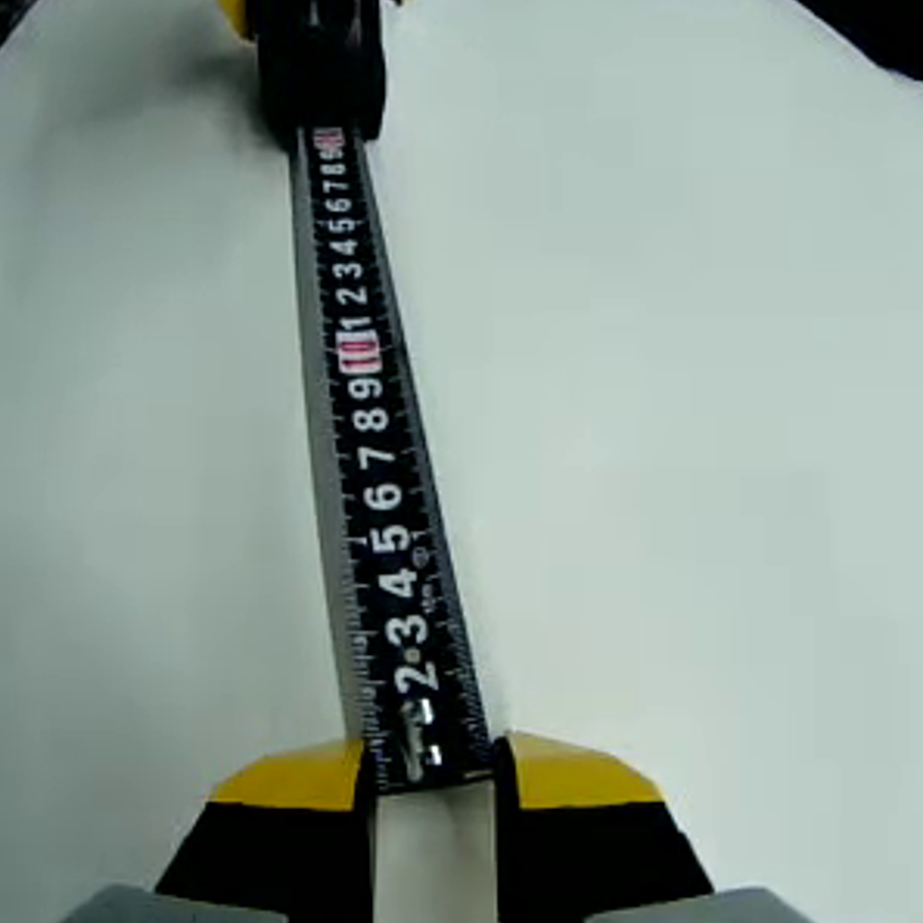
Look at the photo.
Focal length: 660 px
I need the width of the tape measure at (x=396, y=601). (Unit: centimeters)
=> 2.5 centimeters.
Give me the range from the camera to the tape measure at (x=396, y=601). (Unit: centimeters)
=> 13.3 centimeters.
